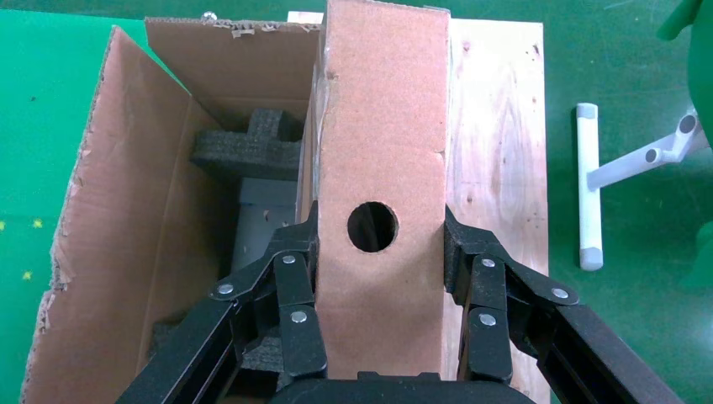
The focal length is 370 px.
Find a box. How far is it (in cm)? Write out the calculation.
Position in the image: (382, 151)
Edge pixels: (320, 188), (445, 191)
Size in pixels = sqrt((445 - 320)**2 + (191 - 188)**2) = 125 px
Physical size ~ 4.8 cm
Depth = focal length * physical size / size in pixels = 370 * 4.8 / 125 = 14.2 cm
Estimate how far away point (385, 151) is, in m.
0.141
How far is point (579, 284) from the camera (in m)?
1.138
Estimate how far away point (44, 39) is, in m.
0.618
